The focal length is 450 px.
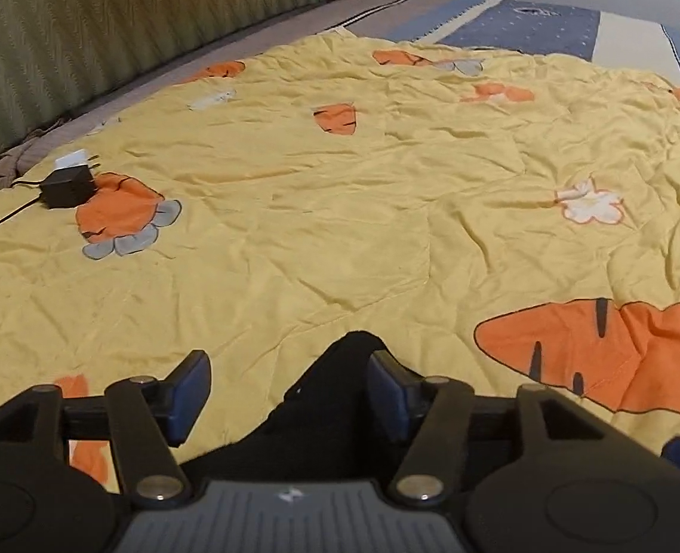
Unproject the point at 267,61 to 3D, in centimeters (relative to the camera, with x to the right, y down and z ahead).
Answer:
(-12.7, -39.7, 74.0)

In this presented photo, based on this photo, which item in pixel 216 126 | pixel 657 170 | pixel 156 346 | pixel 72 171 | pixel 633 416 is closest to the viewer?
pixel 633 416

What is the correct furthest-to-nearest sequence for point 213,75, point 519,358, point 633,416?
point 213,75, point 519,358, point 633,416

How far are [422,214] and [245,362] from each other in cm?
17.6

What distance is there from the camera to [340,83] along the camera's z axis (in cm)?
58.7

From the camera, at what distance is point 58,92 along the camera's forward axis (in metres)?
0.83

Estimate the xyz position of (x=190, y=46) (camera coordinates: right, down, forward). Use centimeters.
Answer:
(-43.2, -68.0, 112.5)

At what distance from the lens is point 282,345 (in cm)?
26.1

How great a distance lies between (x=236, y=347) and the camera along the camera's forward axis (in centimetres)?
26.2

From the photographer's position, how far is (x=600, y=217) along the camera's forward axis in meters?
0.31

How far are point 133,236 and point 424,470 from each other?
14.21 inches

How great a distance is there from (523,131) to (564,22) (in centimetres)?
96.8

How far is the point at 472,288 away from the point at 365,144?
0.22m

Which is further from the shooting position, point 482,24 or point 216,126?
point 482,24

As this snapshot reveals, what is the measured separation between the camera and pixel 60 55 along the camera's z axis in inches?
31.37

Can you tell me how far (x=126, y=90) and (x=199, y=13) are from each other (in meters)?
0.37

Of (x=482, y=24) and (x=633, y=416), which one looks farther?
(x=482, y=24)

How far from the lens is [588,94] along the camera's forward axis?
494 millimetres

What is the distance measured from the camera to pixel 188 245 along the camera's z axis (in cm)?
34.2

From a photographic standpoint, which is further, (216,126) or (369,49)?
(369,49)

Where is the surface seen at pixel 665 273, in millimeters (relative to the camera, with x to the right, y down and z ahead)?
(237, 3, 255)

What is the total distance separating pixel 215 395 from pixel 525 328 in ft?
0.60

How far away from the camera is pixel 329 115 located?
1.646ft
